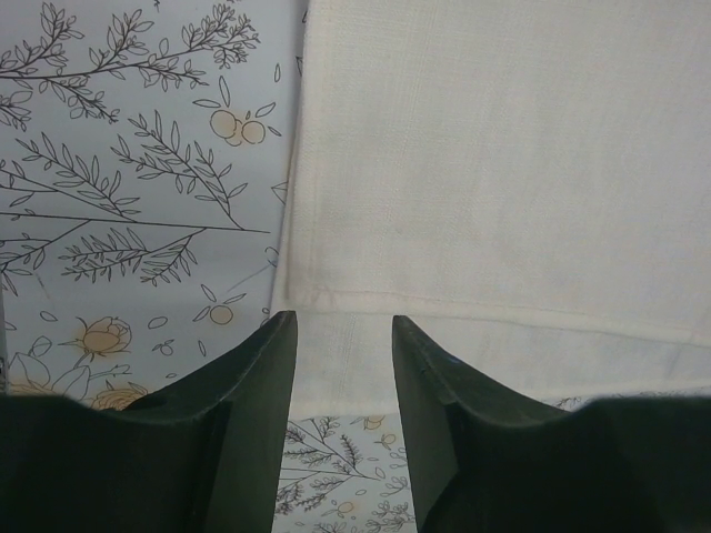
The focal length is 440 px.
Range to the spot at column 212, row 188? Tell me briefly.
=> Along the camera's viewing axis, the spot at column 212, row 188 is 6.3 in out.
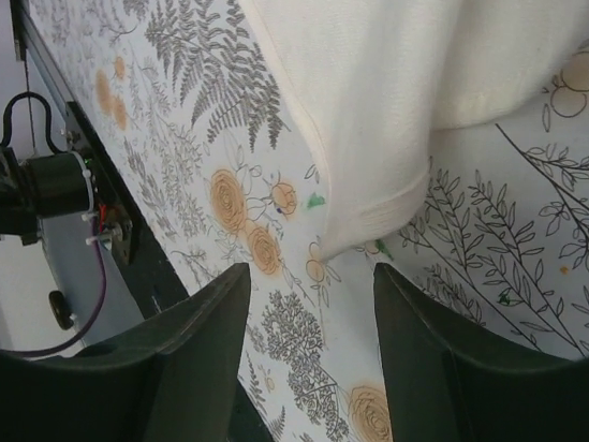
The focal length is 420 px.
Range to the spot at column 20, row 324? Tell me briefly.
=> Along the camera's viewing axis, the spot at column 20, row 324 is 87.1 in out.
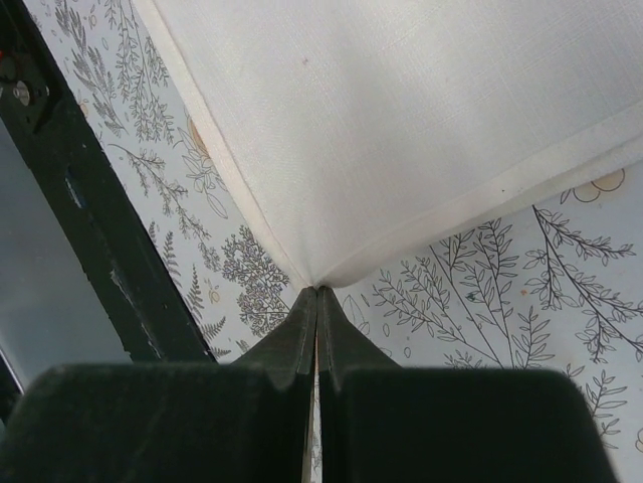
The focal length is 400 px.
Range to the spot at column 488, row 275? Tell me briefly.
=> Along the camera's viewing axis, the spot at column 488, row 275 is 6.6 in out.
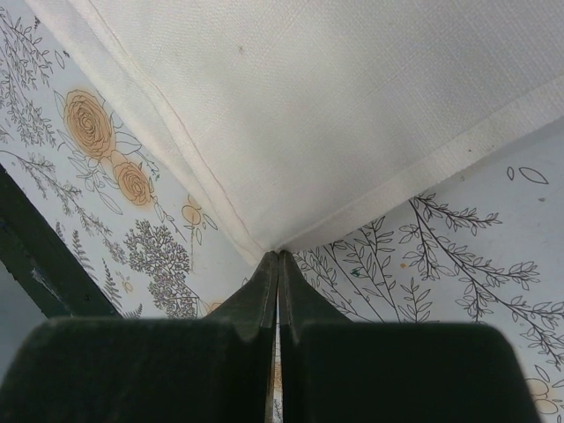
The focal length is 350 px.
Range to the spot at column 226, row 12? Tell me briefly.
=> Along the camera's viewing axis, the spot at column 226, row 12 is 5.1 in out.
